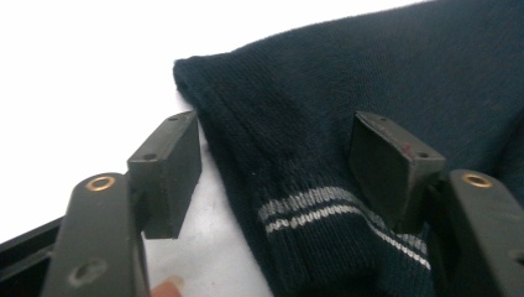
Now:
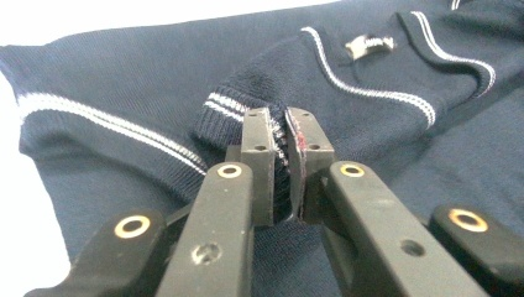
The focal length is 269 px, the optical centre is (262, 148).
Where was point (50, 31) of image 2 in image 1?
out of view
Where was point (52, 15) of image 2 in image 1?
out of view
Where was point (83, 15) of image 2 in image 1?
out of view
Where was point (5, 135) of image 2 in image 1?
out of view
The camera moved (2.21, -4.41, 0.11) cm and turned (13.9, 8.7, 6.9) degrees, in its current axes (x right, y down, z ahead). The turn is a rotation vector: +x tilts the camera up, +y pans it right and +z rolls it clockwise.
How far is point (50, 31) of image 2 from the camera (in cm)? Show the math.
In image 1: out of view, so can't triangulate
Depth by eye ≈ 19.4 cm
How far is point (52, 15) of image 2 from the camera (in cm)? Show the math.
In image 1: out of view, so can't triangulate
Depth by eye ≈ 20.6 cm
